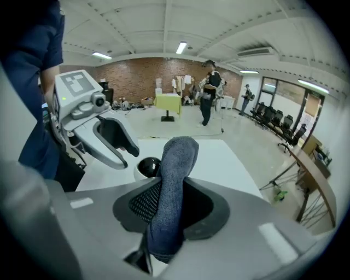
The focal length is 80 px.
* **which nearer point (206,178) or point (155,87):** point (206,178)
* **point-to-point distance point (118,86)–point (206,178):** 5.27 meters
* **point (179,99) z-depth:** 1.94 meters
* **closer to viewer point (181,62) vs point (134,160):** point (134,160)
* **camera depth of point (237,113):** 3.77 meters
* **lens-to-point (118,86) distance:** 3.48 meters
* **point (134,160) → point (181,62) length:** 4.82 meters
